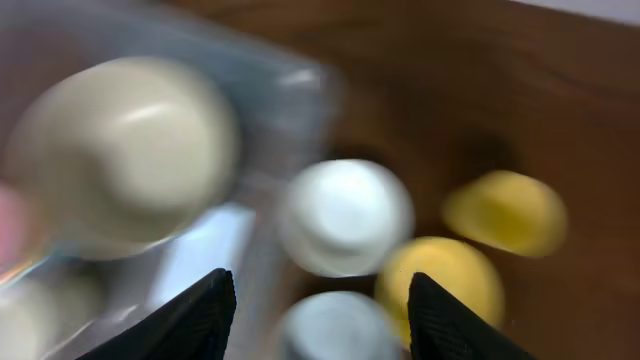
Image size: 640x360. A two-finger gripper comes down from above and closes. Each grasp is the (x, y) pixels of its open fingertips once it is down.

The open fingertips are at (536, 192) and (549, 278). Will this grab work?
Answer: No

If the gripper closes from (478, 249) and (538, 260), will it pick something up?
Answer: No

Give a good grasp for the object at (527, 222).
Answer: [[505, 170], [520, 255]]

